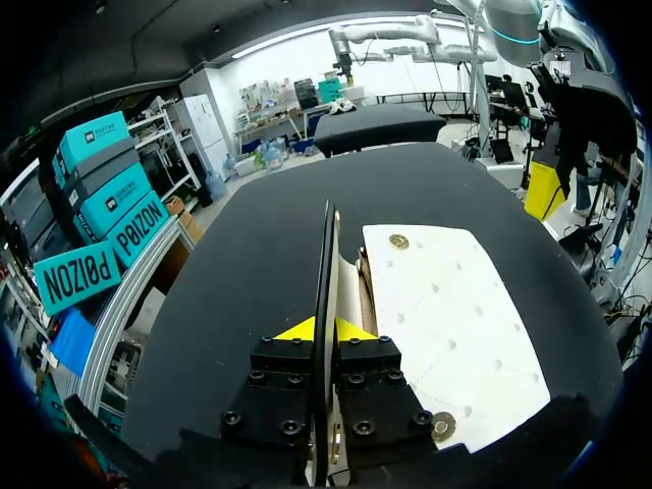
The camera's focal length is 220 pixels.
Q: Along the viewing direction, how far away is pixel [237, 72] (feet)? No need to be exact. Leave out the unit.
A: 11
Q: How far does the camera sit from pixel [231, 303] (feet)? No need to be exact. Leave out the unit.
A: 1
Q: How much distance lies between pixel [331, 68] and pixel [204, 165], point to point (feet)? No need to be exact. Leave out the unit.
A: 10
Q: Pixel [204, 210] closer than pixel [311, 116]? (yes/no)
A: Yes
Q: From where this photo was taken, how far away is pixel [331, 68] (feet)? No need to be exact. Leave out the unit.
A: 11
